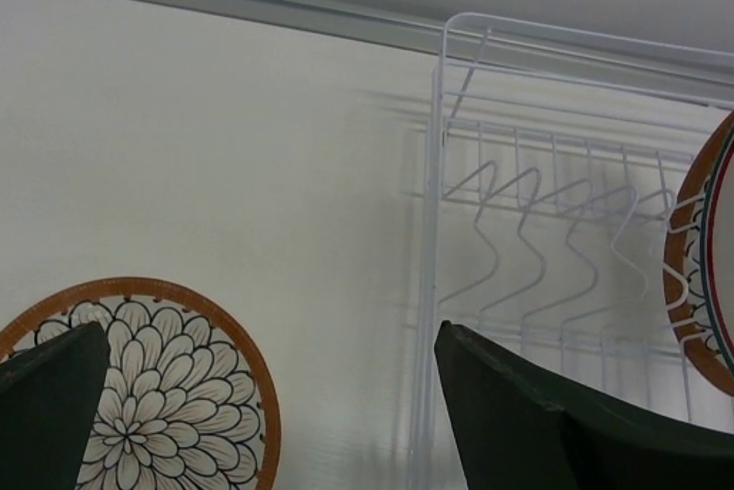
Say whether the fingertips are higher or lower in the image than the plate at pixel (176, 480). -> The fingertips are higher in the image.
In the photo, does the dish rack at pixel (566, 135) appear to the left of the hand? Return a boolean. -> False
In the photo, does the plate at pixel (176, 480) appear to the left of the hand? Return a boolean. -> True
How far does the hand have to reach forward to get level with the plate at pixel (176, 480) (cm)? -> Looking down the gripper's axis, the fingertips are behind the plate at pixel (176, 480) by 4.5cm.
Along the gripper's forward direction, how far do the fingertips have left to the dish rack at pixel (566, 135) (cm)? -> Counting only the direction the gripper points, the dish rack at pixel (566, 135) is ahead of the jaw tips by 31.7cm.
